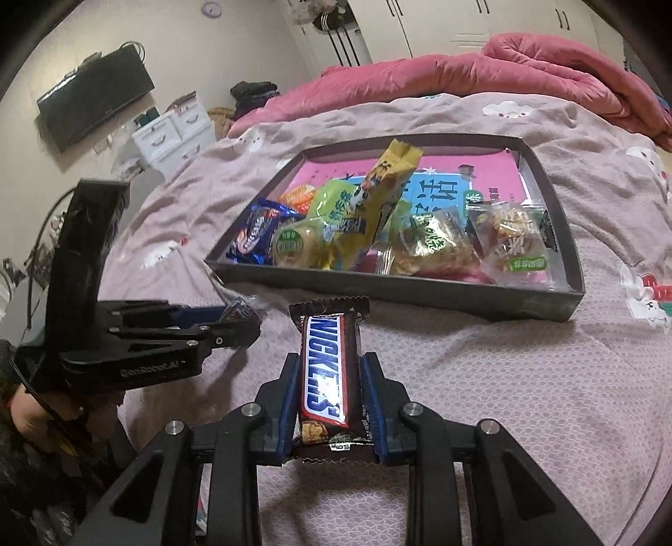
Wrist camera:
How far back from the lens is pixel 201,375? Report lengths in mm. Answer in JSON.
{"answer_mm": 181}
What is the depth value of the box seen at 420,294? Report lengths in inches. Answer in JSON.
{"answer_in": 6}
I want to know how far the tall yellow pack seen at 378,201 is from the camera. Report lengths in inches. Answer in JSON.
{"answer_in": 6}
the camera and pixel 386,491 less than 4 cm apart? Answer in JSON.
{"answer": false}
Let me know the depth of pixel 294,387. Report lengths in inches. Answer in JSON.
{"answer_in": 4}
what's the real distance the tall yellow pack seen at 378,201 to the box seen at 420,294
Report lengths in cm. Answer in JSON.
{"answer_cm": 6}
